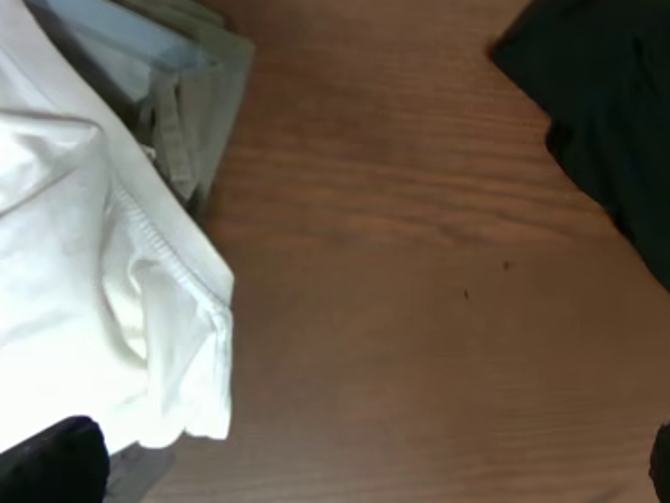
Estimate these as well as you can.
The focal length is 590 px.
Quick sanity check: is the white garment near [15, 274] closer than 100 mm to the end effector tips?
No.
